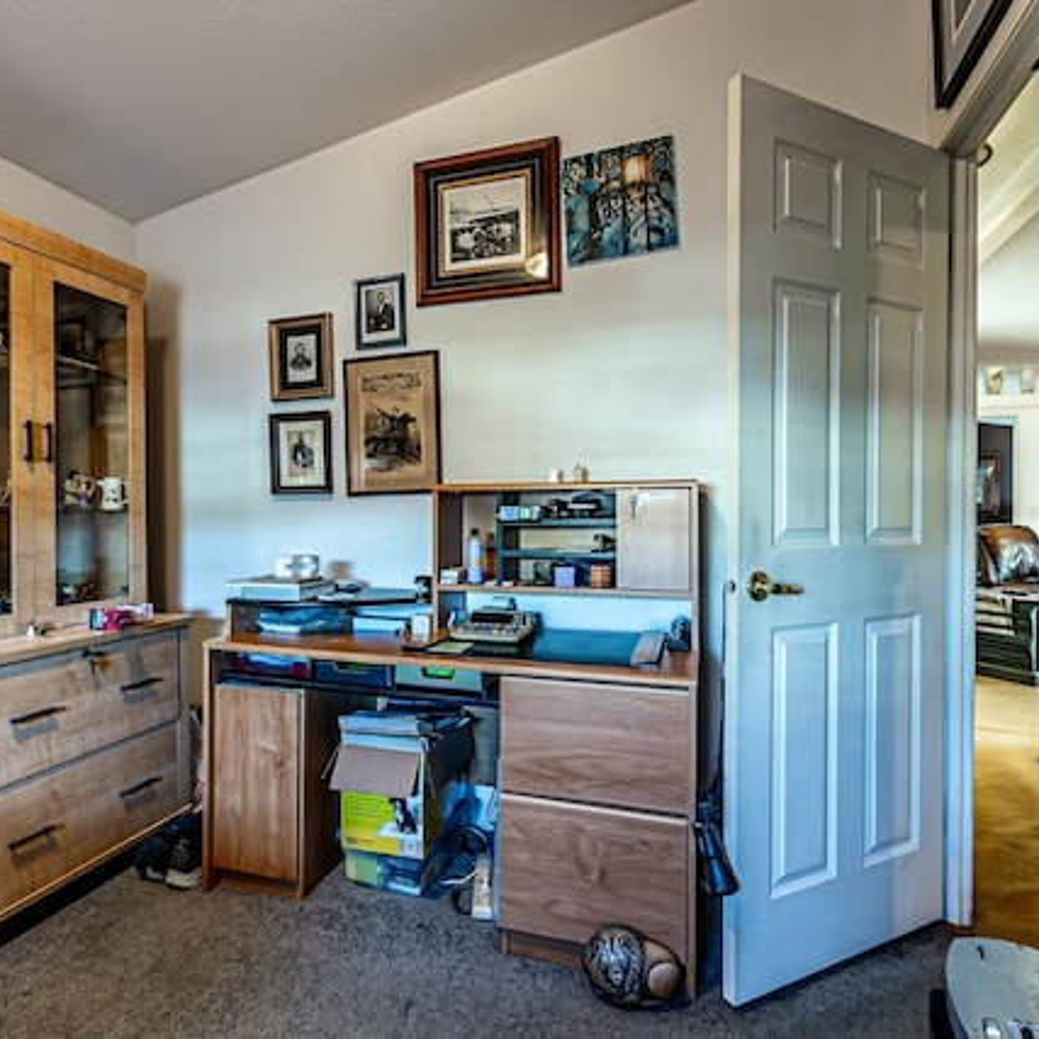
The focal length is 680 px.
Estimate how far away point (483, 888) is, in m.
2.039
